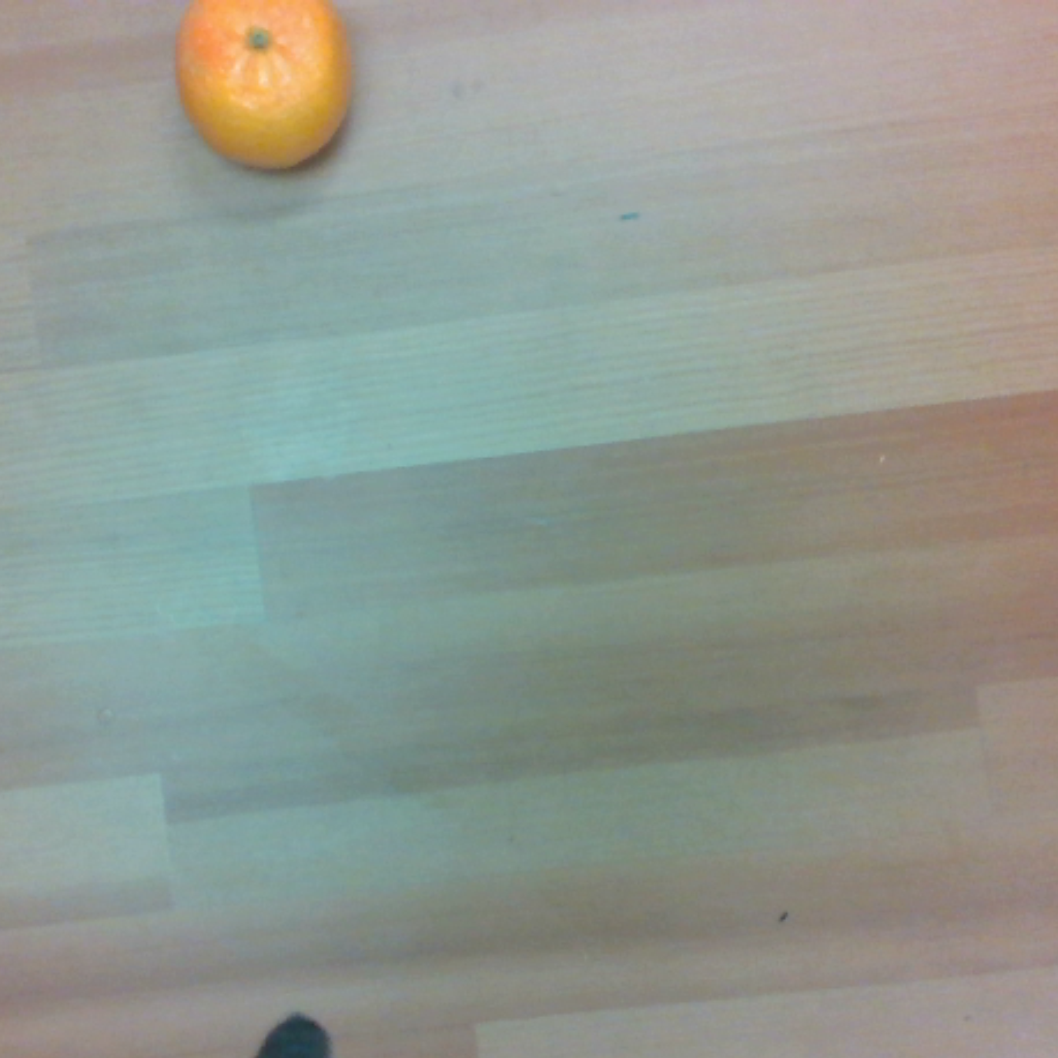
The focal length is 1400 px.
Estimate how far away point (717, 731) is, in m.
0.417
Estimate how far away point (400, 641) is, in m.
0.419
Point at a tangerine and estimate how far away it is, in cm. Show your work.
Position in the image: (262, 77)
Endpoints: (179, 85), (349, 85)
Apparent span = 349 - 179 = 170 px
Real span ≈ 4.8 cm
Depth = focal length * real span / apparent span = 1400 * 4.8 / 170 = 39.5 cm
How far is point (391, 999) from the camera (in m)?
0.416
